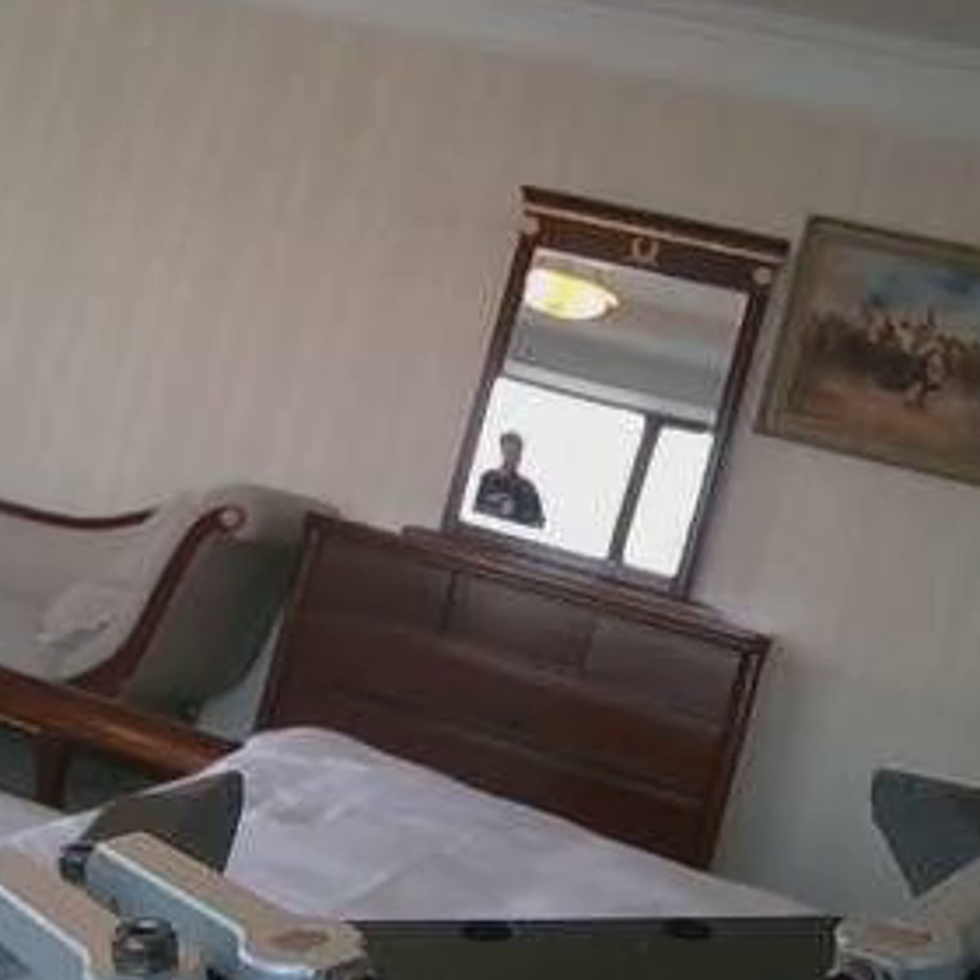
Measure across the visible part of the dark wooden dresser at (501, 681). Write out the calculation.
Real span ≈ 112.7 cm
Edges: (286, 621), (741, 748)
Apparent span = √((741 − 286)² + (748 − 621)²) = 472 px
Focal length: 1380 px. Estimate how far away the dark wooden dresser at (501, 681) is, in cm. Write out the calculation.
Distance from the camera = focal length × real span ÷ apparent span = 1380 × 112.7 ÷ 472 = 329.5 cm
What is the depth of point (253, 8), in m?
4.035
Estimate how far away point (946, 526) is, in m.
3.532
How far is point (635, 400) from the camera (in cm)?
369.8
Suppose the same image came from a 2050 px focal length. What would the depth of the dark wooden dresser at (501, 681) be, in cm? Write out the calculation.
Distance from the camera = focal length × real span ÷ apparent span = 2050 × 112.7 ÷ 472 = 489.5 cm
